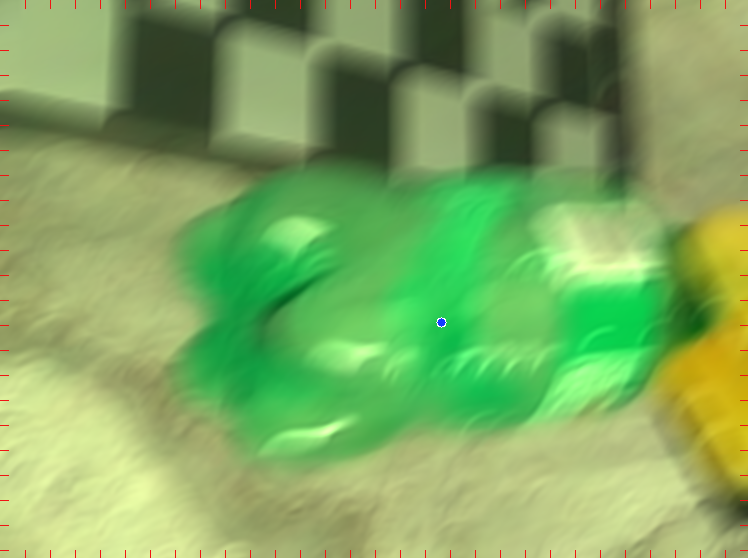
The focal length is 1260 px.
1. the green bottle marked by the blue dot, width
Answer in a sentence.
To fit around the green bottle marked by the blue dot, the fingers should spread 54 millimetres.
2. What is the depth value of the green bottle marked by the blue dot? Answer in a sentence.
The green bottle marked by the blue dot sits 254 millimetres from the camera.
